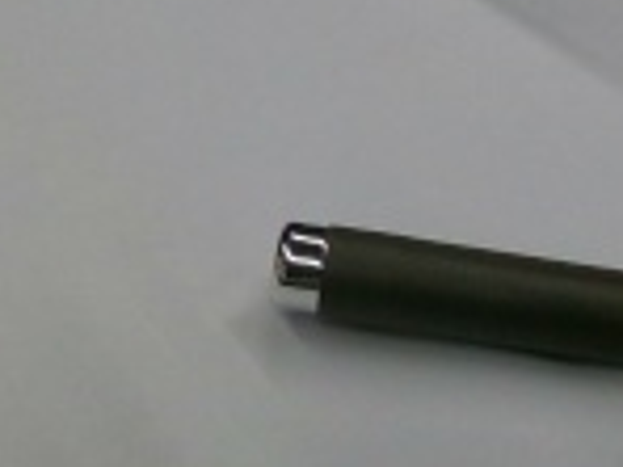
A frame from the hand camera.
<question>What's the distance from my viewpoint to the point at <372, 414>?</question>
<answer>Approximately 183 mm.</answer>
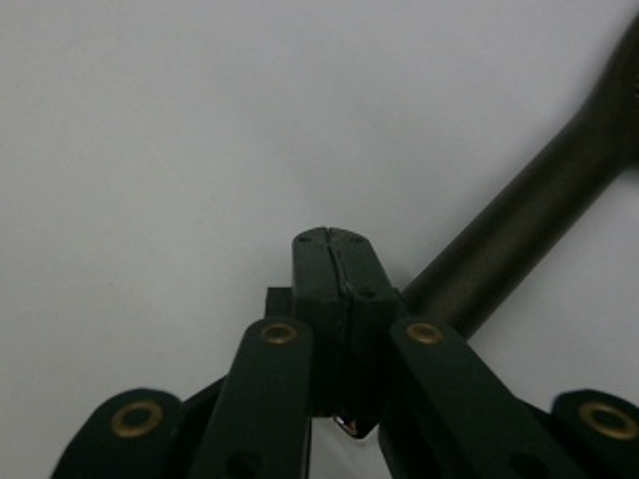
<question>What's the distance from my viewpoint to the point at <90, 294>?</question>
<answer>Approximately 122 mm.</answer>
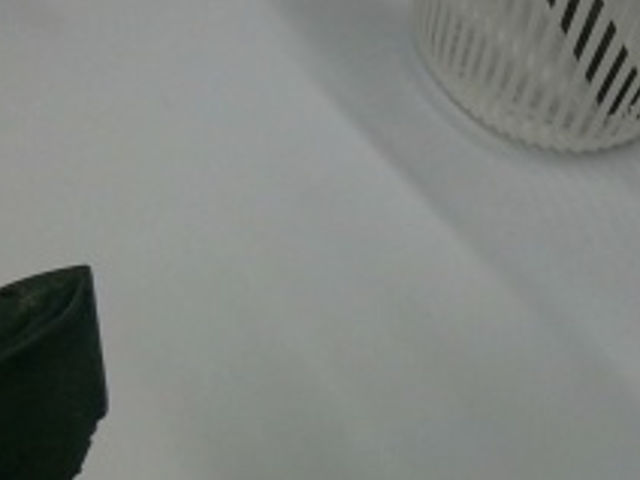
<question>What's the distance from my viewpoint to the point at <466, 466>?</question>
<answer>Approximately 199 mm.</answer>
